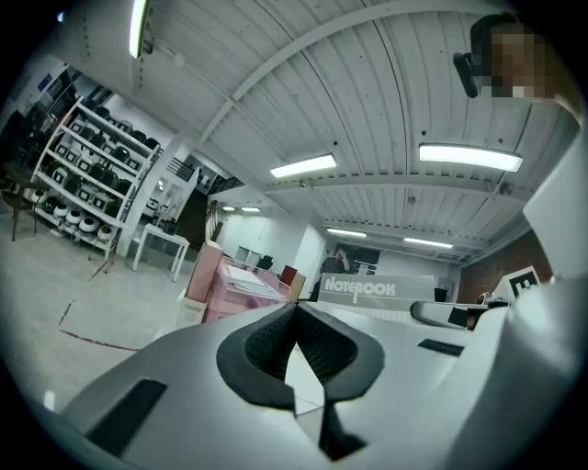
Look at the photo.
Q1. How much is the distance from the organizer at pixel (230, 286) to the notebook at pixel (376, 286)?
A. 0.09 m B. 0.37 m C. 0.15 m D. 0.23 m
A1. B. 0.37 m

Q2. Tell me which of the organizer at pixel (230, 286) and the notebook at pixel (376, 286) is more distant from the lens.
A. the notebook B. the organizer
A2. B. the organizer

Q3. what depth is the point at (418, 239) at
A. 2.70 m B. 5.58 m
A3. A. 2.70 m

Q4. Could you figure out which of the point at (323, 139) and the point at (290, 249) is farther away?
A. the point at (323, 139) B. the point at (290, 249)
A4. B. the point at (290, 249)

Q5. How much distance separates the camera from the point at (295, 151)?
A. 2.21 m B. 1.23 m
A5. A. 2.21 m

